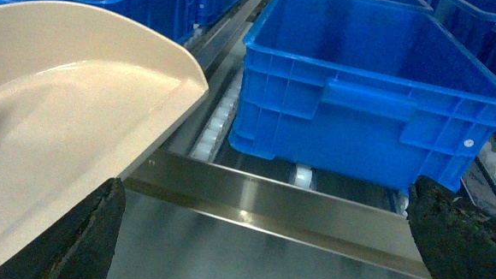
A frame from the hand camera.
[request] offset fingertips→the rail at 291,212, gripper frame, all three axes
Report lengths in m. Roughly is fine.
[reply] right: 0.06m; down: 0.27m; forward: 0.23m
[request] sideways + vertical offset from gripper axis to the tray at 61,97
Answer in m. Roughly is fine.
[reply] left: 0.15m; down: 0.07m
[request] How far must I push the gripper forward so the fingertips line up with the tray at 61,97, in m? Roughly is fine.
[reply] 0.16m
